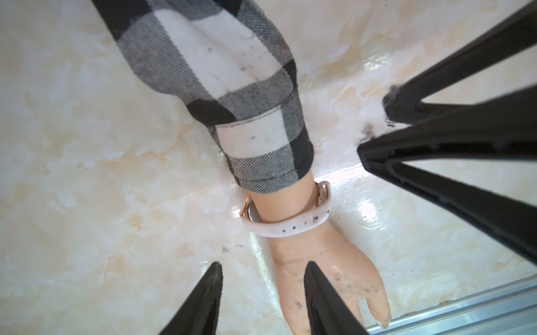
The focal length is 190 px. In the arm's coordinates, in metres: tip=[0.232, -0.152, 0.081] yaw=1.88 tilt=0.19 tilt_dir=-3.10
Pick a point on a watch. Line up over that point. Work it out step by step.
Watch: at (291, 227)
Where the gripper would land: (262, 202)
Gap right in the image ≈ 0.017 m
Gap up in the image ≈ 0.005 m, after correcting for the viewing angle (in raw pixels, the point is below the landing spot)
Image right, in the arm's axes = (cos(yaw), sin(yaw)) = (cos(1.88), sin(1.88)) = (-0.304, 0.953)
Image up, in the arm's axes = (-sin(yaw), cos(yaw)) = (-0.953, -0.304)
Move = gap right × image right + gap up × image up = 0.017 × (-0.304, 0.953) + 0.005 × (-0.953, -0.304) = (-0.010, 0.015) m
Target = tip + move = (0.232, -0.152) + (-0.010, 0.015) = (0.222, -0.137) m
Length of the move = √((-0.010)² + 0.015²) = 0.018 m
Lined up before moving (within 0.02 m)? 0.018 < 0.02, so yes
